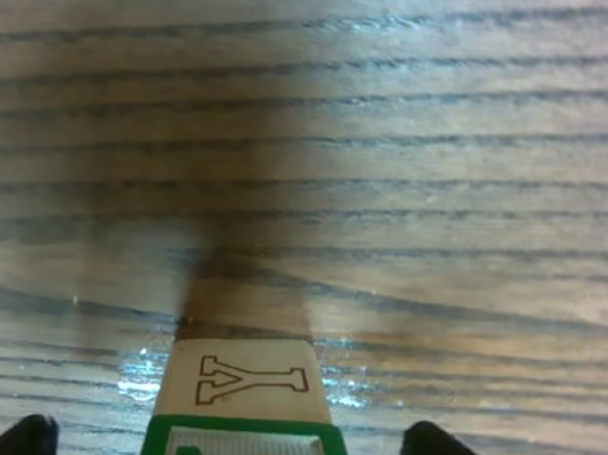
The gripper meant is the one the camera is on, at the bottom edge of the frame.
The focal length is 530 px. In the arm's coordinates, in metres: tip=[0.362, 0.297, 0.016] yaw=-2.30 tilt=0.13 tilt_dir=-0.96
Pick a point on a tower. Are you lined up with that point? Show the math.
Tower: pixel (245, 384)
Going straight down, the gripper lands at: (240, 385)
Gap right in the picture ≈ 0.001 m
Gap up in the picture ≈ 0.011 m
Picture right, in the arm's axes = (cos(yaw), sin(yaw)) = (cos(-2.30), sin(-2.30)) = (-0.666, -0.746)
Picture up, in the arm's axes = (-sin(yaw), cos(yaw)) = (0.746, -0.666)
Move = gap right × picture right + gap up × picture up = 0.001 × (-0.666, -0.746) + 0.011 × (0.746, -0.666) = (0.008, -0.008) m
New position = tip + move = (0.362, 0.297) + (0.008, -0.008) = (0.370, 0.289) m
Length of the move = √(0.008² + (-0.008)²) = 0.011 m
Lined up (within 0.02 m)? 0.011 < 0.02, so yes
